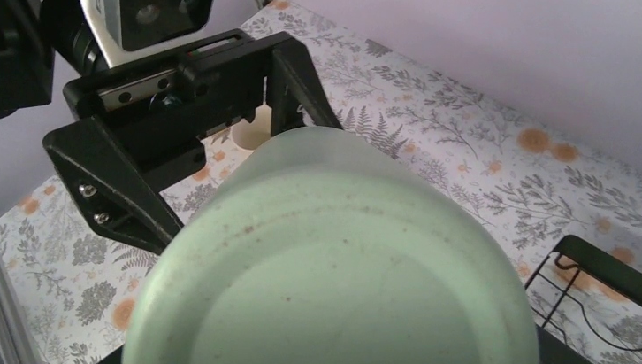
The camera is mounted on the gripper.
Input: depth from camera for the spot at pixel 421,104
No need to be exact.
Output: 58 centimetres
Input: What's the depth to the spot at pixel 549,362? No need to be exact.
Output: 6 centimetres
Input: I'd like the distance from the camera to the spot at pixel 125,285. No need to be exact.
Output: 55 centimetres
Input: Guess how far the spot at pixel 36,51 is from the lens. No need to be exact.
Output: 22 centimetres
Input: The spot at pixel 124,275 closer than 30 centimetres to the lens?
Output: No
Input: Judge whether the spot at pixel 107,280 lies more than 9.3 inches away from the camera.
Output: Yes
